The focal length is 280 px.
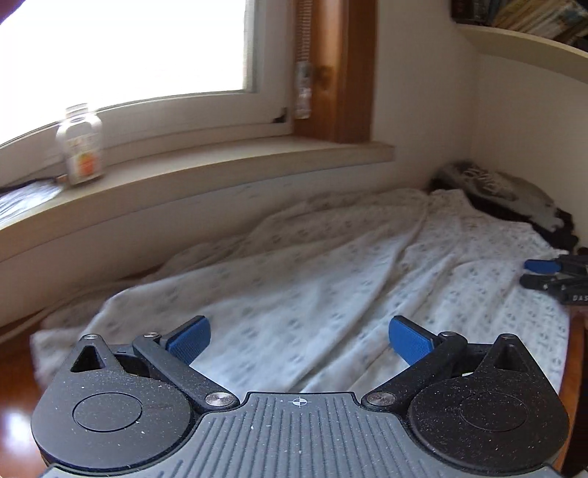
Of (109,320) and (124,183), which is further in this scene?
(124,183)

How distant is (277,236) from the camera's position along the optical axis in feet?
1.037

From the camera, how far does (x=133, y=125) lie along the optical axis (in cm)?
27.1

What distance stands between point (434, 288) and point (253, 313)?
177mm

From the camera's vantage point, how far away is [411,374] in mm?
66

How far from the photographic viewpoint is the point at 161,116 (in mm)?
290

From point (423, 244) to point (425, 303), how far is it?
114 mm

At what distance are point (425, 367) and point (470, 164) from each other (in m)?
0.779

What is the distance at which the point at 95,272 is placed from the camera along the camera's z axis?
0.229 meters

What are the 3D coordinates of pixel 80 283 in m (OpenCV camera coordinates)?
(-0.239, 0.034, 0.220)

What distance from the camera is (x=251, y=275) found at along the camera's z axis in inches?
9.93

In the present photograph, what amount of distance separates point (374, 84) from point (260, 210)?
0.261 meters

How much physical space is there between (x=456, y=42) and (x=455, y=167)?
35.2 cm

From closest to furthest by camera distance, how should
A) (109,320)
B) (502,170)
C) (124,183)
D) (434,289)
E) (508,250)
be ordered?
(109,320) → (124,183) → (434,289) → (508,250) → (502,170)

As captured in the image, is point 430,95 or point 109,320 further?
point 430,95

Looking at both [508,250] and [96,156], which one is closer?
[96,156]

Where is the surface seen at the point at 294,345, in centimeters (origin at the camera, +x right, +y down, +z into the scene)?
(-0.6, 6.9, 19.3)

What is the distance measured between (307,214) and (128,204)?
0.708ft

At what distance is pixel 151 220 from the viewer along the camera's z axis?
0.255 meters

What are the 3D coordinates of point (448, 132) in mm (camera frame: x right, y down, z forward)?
(381, -310, 584)

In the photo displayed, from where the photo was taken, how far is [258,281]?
0.814 feet

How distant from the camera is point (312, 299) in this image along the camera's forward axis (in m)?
0.233

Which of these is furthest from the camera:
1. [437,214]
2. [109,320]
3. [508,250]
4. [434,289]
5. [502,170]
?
[502,170]
